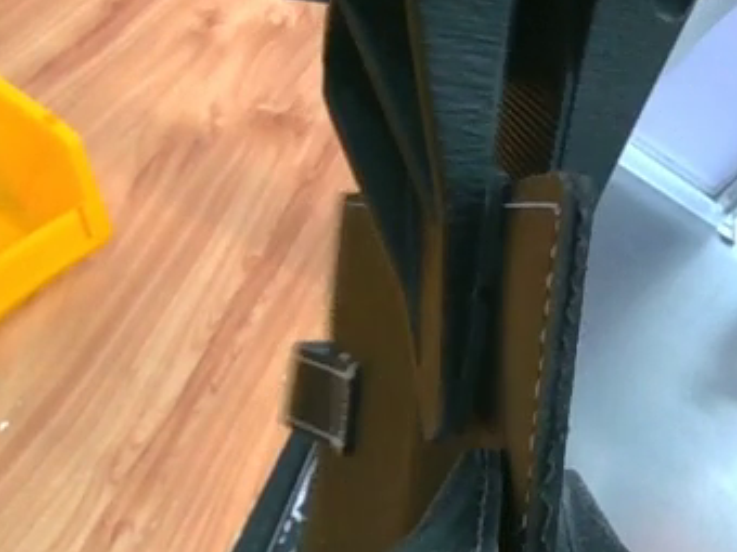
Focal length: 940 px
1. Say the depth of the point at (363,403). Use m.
0.168
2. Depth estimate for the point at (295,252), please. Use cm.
66.0
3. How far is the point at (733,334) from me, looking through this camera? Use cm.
82.3
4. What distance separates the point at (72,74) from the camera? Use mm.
663
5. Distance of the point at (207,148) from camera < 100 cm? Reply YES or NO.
YES
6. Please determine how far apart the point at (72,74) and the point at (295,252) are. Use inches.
7.3
